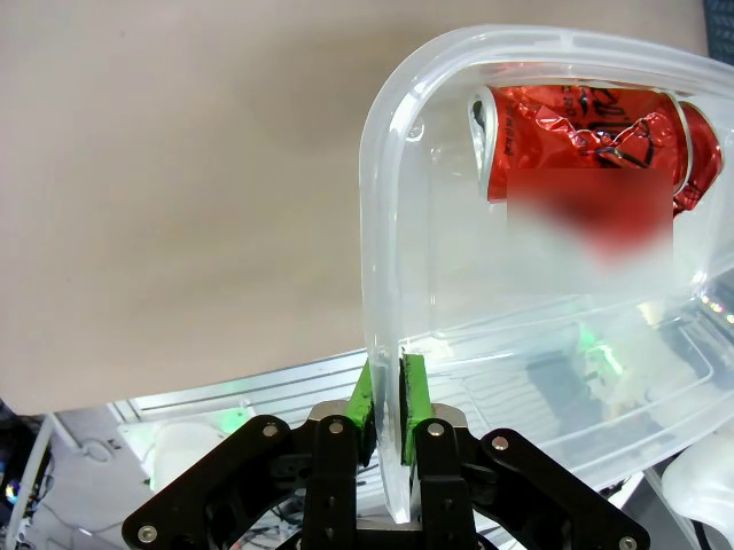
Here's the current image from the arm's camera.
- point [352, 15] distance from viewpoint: 0.265 meters
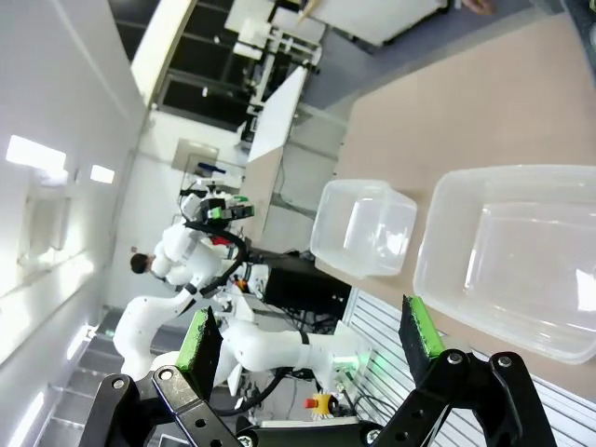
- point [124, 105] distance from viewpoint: 4.025 meters
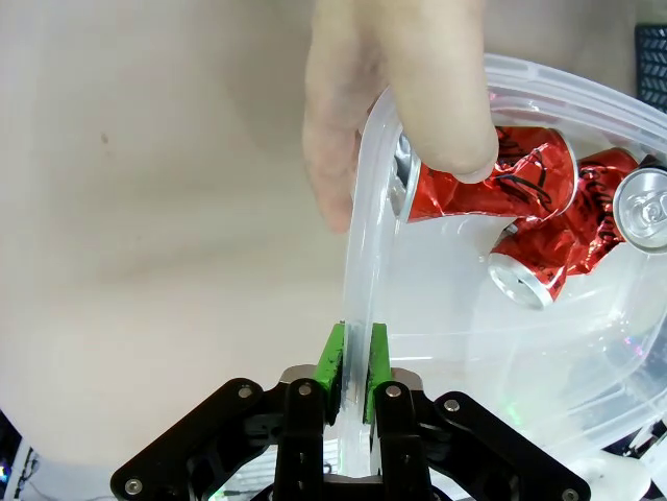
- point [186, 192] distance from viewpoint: 0.297 meters
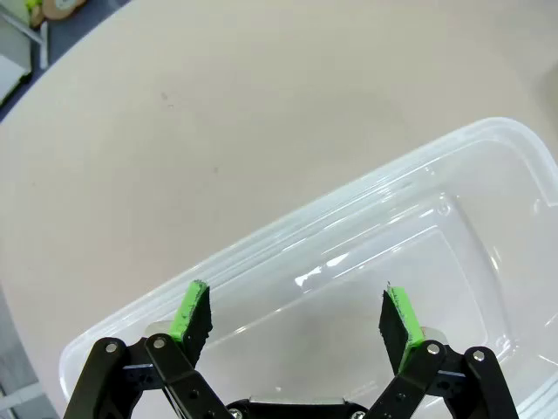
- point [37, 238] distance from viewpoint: 0.279 meters
